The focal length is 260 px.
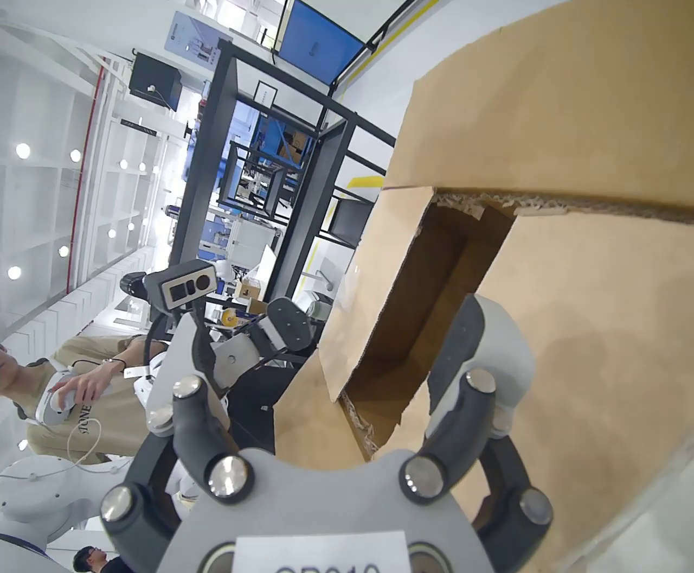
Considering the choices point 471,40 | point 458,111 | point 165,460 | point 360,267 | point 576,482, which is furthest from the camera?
point 471,40

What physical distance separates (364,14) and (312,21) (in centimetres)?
75.1

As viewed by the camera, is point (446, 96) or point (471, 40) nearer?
point (446, 96)

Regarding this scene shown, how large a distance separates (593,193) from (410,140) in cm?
20.6

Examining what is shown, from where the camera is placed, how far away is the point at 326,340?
1.189ft

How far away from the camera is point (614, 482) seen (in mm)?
93

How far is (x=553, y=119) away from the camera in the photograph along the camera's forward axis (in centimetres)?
14.3

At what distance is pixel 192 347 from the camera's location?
0.091 meters

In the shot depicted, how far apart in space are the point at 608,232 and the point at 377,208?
232mm

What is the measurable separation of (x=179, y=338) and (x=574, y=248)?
194 mm

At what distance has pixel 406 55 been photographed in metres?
2.248

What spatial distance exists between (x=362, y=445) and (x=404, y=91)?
258.1 centimetres

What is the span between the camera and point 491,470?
7.6cm

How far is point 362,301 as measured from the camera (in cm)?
29.8

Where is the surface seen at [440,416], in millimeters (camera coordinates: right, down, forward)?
(28, 37, 73)

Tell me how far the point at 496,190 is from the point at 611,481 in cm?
16.4

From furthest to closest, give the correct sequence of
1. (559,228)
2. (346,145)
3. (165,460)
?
(346,145), (559,228), (165,460)

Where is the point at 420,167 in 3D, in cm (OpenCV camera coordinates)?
(8.0, -11.6, 26.0)

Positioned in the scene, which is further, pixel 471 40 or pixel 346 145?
pixel 471 40

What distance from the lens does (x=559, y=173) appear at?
0.451 ft

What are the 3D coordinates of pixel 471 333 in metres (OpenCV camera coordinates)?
(0.042, 0.016, 0.085)

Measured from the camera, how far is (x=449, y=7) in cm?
182.4
